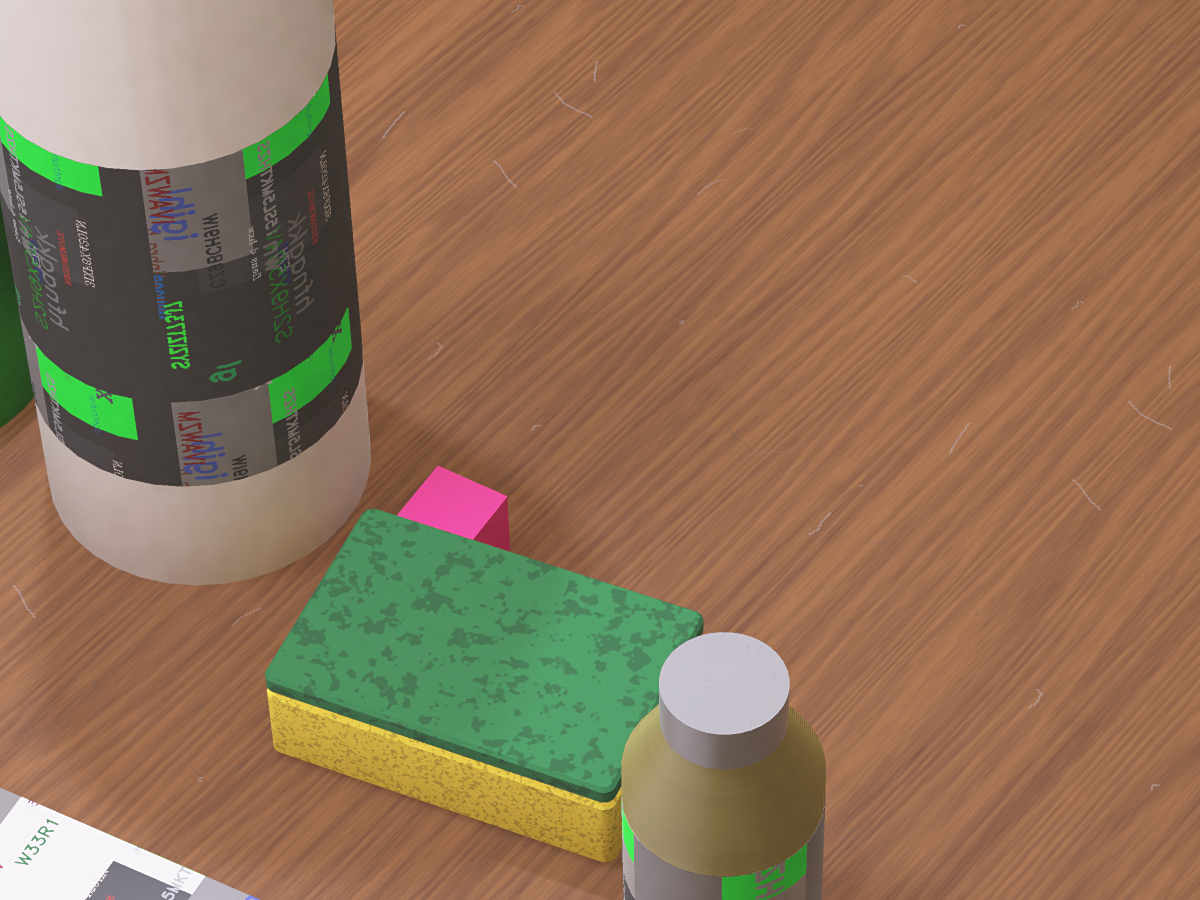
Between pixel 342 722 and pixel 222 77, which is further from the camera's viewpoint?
pixel 342 722

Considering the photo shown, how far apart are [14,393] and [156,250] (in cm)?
14.5

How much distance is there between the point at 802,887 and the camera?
3.346 ft

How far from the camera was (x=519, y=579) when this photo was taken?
3.615 feet

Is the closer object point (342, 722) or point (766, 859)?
point (766, 859)

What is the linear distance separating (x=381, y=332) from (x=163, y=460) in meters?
0.115

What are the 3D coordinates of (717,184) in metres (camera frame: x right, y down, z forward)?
(0.034, -0.077, 1.241)

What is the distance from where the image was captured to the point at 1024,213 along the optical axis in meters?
1.231

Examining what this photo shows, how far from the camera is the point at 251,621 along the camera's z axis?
1.135m

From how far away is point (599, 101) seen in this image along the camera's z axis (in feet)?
4.148

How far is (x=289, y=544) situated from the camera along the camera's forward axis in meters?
1.142

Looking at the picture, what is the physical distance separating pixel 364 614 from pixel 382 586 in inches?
0.40

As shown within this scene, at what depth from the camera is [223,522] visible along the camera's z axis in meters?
1.126

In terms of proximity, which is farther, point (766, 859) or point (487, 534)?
point (487, 534)

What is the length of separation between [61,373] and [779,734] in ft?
0.745

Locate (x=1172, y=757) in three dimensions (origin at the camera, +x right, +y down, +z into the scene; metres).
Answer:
(0.146, 0.079, 1.100)

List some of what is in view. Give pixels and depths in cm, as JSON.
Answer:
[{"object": "sponge", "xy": [474, 680], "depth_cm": 108.0}]

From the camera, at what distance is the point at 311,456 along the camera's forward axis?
3.692 feet
